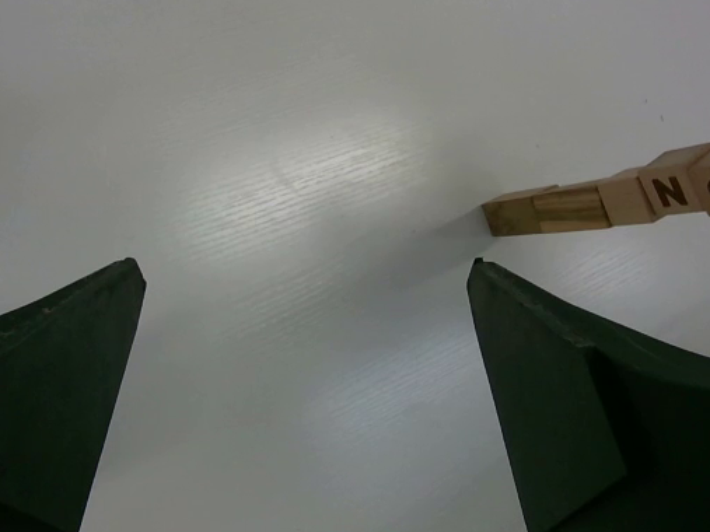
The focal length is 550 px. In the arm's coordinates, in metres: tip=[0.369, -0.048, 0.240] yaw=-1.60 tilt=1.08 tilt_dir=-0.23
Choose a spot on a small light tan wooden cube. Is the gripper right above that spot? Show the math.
Small light tan wooden cube: pixel (622, 192)
Going straight down, the gripper lands at: (199, 291)
Gap right in the picture ≈ 0.236 m
Gap up in the picture ≈ 0.055 m
Picture right, in the arm's axes = (cos(yaw), sin(yaw)) = (cos(-1.60), sin(-1.60)) = (-0.029, -1.000)
Picture up, in the arm's axes = (-sin(yaw), cos(yaw)) = (1.000, -0.029)
Move = gap right * picture right + gap up * picture up = 0.236 * (-0.029, -1.000) + 0.055 * (1.000, -0.029) = (0.048, -0.238) m
Goal = tip + move = (0.369, -0.048) + (0.048, -0.238) = (0.417, -0.286) m
Length of the move = sqrt(0.048^2 + (-0.238)^2) = 0.243 m
Lined up (within 0.02 m)? 0.243 >= 0.02, so no
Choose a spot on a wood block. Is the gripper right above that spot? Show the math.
Wood block: pixel (665, 181)
Going straight down, the gripper lands at: (199, 291)
Gap right in the picture ≈ 0.235 m
Gap up in the picture ≈ 0.056 m
Picture right, in the arm's axes = (cos(yaw), sin(yaw)) = (cos(-1.60), sin(-1.60)) = (-0.029, -1.000)
Picture up, in the arm's axes = (-sin(yaw), cos(yaw)) = (1.000, -0.029)
Move = gap right * picture right + gap up * picture up = 0.235 * (-0.029, -1.000) + 0.056 * (1.000, -0.029) = (0.049, -0.237) m
Goal = tip + move = (0.369, -0.048) + (0.049, -0.237) = (0.418, -0.285) m
Length of the move = sqrt(0.049^2 + (-0.237)^2) = 0.242 m
Lined up (within 0.02 m)? 0.242 >= 0.02, so no
